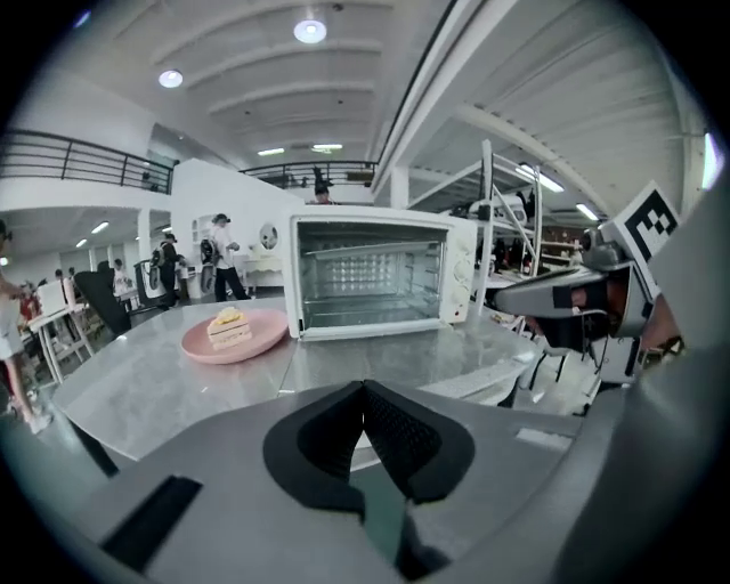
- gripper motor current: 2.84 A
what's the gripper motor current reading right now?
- it's 2.84 A
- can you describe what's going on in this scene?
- a gripper with dark jaws is facing a shiny table that holds some food on a plate and a small kitchen appliance. behind it is a big indoor space with ceiling lights, railings, metal shelving and several people standing around.
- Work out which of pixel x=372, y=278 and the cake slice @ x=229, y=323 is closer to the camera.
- the cake slice @ x=229, y=323
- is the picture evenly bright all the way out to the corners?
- no, the corners fade to black around the round fisheye view.
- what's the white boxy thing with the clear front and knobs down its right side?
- it's a small countertop oven, like a toaster oven.
